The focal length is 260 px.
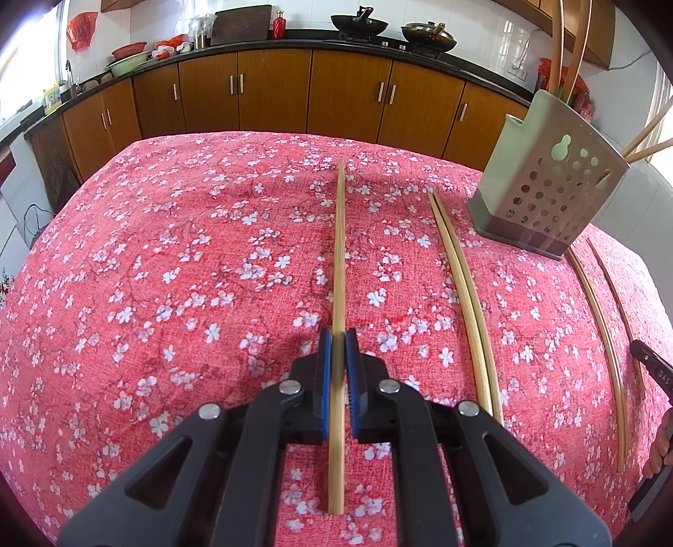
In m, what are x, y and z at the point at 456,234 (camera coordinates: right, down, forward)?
(0.101, -0.034, 0.198)

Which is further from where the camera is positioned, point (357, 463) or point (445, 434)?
point (357, 463)

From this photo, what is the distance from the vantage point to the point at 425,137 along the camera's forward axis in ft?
3.82

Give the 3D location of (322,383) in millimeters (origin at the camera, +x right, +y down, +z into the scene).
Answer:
(-4, 36, 81)

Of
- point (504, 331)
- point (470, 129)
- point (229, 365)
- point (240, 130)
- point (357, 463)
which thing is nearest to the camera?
point (357, 463)

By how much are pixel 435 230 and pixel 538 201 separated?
4.00 inches

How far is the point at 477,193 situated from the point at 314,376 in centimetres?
22.7

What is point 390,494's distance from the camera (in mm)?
82

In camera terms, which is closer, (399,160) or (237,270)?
(237,270)

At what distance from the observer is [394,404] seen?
0.07m

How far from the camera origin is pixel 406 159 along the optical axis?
0.27 meters

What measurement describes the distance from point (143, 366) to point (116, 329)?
1.34 inches

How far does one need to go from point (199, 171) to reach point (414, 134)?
1.26 meters

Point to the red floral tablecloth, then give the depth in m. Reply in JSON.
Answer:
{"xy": [168, 274], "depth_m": 0.138}

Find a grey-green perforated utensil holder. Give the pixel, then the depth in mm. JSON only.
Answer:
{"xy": [547, 198], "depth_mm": 158}

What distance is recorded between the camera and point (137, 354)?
4.10 inches

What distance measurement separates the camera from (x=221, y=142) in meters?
0.26

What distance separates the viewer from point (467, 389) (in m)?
0.12

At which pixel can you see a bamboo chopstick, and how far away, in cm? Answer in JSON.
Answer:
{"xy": [339, 253], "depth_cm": 16.1}

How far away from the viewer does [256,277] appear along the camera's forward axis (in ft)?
0.48
